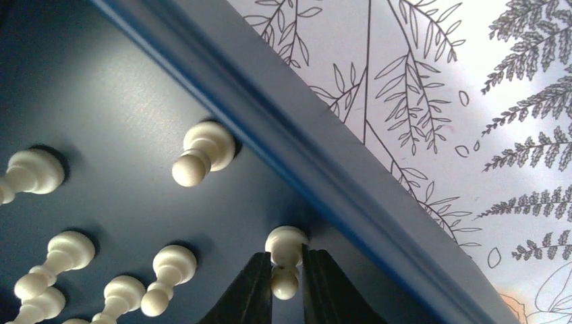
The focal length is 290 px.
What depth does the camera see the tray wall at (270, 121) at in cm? 6.8 centimeters
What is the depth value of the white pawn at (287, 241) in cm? 9.9 centimeters
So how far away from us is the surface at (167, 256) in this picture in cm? 10.6 centimeters
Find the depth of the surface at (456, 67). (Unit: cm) 8.1 centimeters
